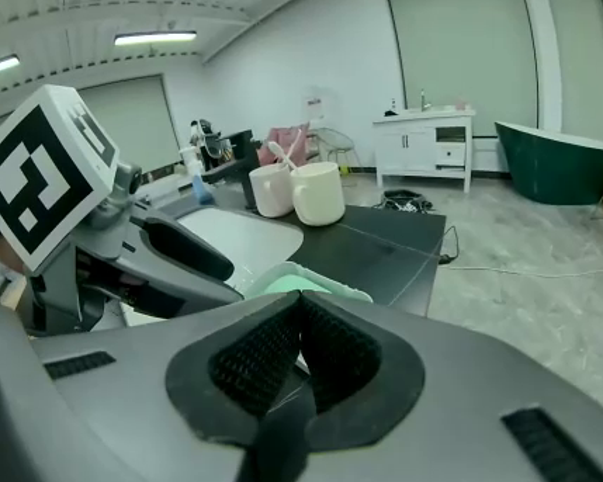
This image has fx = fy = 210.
Guess how far pixel column 149, row 82 is from the lens. Give it in metres. A rough figure will do. Digits only.
=> 3.0
Depth of pixel column 151, row 20 from the viewer, in metres? A rough figure will do. Digits only.
=> 1.6
Estimate the distance between the camera and pixel column 361, row 249. Give it in metres. A rough figure will do. Digits only.
=> 0.3
